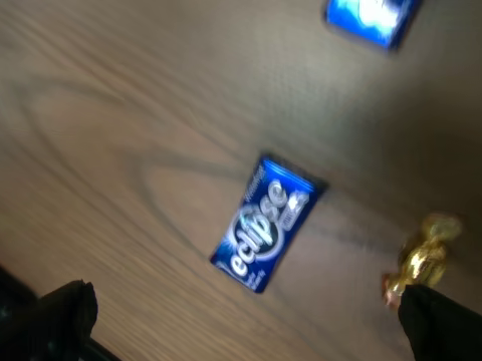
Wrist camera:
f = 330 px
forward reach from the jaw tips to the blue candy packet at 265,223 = 7.7 cm
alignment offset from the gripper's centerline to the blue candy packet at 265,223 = right: 0.6 cm, then down: 3.1 cm
